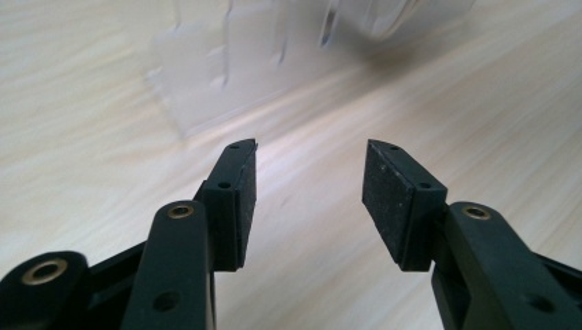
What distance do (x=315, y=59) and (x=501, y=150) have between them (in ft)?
0.469

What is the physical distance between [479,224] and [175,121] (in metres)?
0.177

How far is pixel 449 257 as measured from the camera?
0.240ft

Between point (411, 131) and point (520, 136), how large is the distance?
82 millimetres

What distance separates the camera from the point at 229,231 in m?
0.081

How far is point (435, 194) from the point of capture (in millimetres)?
77

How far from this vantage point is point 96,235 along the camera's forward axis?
0.489 feet

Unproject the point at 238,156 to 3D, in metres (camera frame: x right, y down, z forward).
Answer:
(-0.017, -0.003, 0.098)

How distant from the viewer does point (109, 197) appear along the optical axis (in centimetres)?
16.1

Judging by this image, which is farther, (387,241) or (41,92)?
(41,92)

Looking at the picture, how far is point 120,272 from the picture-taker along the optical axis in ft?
0.219

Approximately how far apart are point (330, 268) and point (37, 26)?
282 millimetres

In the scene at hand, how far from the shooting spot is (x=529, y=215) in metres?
0.177

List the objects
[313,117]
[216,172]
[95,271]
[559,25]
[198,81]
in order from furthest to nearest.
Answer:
[559,25], [313,117], [198,81], [216,172], [95,271]

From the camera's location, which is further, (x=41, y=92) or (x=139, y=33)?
(x=139, y=33)

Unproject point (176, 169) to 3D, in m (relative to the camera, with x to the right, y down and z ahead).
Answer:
(-0.067, 0.003, 0.173)

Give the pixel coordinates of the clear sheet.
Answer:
(205,76)

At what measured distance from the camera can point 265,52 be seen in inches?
6.78
